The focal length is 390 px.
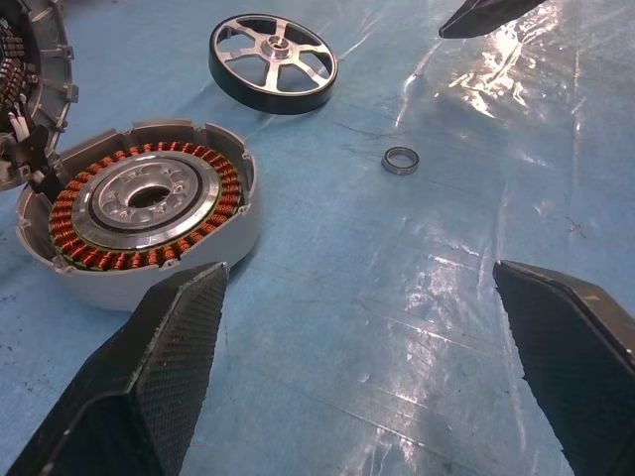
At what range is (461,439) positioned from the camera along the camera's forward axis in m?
0.130

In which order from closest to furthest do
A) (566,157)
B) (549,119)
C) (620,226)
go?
(620,226) → (566,157) → (549,119)

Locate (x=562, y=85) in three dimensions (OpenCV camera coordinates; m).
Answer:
(0.174, -0.111, 0.274)

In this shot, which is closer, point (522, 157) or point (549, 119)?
point (522, 157)

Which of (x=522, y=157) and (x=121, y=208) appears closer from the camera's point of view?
(x=121, y=208)

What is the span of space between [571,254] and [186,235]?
6.73 inches

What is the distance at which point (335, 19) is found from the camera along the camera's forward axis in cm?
35.3

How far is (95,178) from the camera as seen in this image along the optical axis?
0.169 meters

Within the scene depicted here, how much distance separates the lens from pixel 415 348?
15.1cm

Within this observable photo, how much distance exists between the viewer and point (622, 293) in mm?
166

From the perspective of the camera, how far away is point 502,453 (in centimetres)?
12.8

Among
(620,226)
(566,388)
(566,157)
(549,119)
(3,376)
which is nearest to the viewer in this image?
(566,388)

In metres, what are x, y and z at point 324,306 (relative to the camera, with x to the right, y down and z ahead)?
(0.003, 0.027, 0.163)

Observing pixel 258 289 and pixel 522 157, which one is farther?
pixel 522 157

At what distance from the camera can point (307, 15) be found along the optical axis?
35.9cm

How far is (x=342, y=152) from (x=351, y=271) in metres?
0.084

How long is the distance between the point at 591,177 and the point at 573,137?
0.037m

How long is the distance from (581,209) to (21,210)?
10.08 inches

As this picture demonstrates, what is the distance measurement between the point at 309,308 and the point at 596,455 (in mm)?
110

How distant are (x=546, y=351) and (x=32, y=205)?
7.21 inches

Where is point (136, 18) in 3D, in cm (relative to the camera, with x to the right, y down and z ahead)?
(-17.0, -21.0, 36.1)

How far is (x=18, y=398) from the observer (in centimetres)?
14.2

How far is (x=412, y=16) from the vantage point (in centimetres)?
35.4
